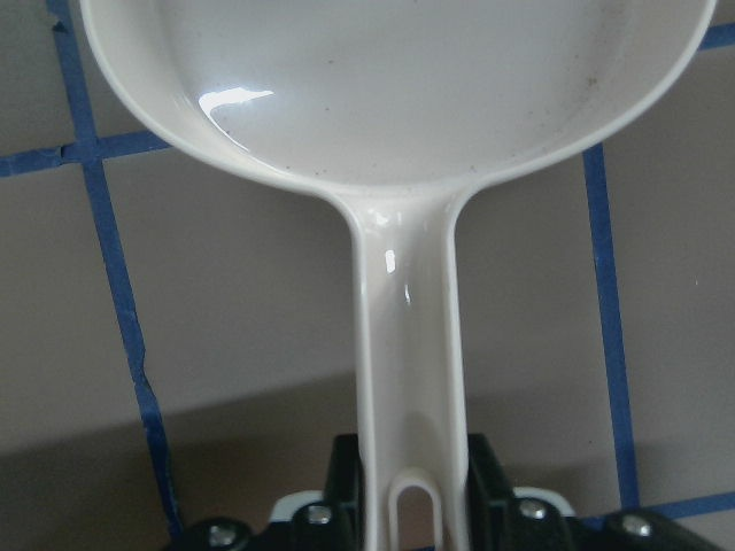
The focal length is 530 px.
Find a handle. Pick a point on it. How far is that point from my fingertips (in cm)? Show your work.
Where the fingertips would meet: pixel (409, 467), depth ≈ 16.0 cm
Handle: pixel (411, 425), depth ≈ 14.4 cm
Forward = object depth − fingertip depth = 14.4 − 16.0 = -1.6 cm
Right of the fingertips ≈ 0.0 cm
Down from the fingertips ≈ -1.7 cm
Total distance = √(forward² + right² + down²) = √((-1.6)² + 0.0² + (-1.7)²) = 2.3 cm
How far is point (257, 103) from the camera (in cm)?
22.0
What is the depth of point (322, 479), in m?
0.281
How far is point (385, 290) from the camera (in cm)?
15.1
